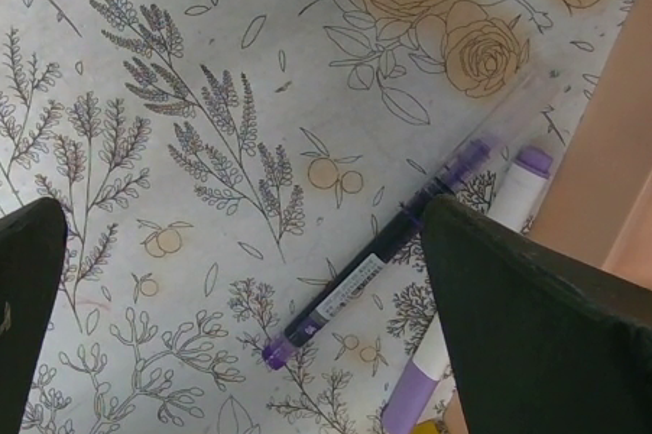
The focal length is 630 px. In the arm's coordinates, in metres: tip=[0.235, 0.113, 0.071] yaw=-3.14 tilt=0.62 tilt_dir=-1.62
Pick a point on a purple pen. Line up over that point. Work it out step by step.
Purple pen: at (379, 255)
Going straight down, the gripper lands at: (237, 135)
Gap right in the picture ≈ 0.050 m
Gap up in the picture ≈ -0.043 m
Picture right, in the arm's axes = (cos(yaw), sin(yaw)) = (cos(-3.14), sin(-3.14)) = (-1.000, -0.002)
Picture up, in the arm's axes = (-sin(yaw), cos(yaw)) = (0.002, -1.000)
Move = gap right × picture right + gap up × picture up = 0.050 × (-1.000, -0.002) + (-0.043) × (0.002, -1.000) = (-0.050, 0.043) m
Target = tip + move = (0.235, 0.113) + (-0.050, 0.043) = (0.185, 0.156) m
Length of the move = √((-0.050)² + 0.043²) = 0.066 m
Lined up already (within 0.02 m)? 0.066 ≥ 0.02, so no
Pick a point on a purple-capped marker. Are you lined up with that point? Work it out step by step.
Purple-capped marker: at (415, 392)
Going straight down, the gripper lands at: (237, 135)
Gap right in the picture ≈ 0.067 m
Gap up in the picture ≈ -0.101 m
Picture right, in the arm's axes = (cos(yaw), sin(yaw)) = (cos(-3.14), sin(-3.14)) = (-1.000, -0.002)
Picture up, in the arm's axes = (-sin(yaw), cos(yaw)) = (0.002, -1.000)
Move = gap right × picture right + gap up × picture up = 0.067 × (-1.000, -0.002) + (-0.101) × (0.002, -1.000) = (-0.067, 0.101) m
Target = tip + move = (0.235, 0.113) + (-0.067, 0.101) = (0.168, 0.214) m
Length of the move = √((-0.067)² + 0.101²) = 0.121 m
Lined up (within 0.02 m)? 0.121 ≥ 0.02, so no
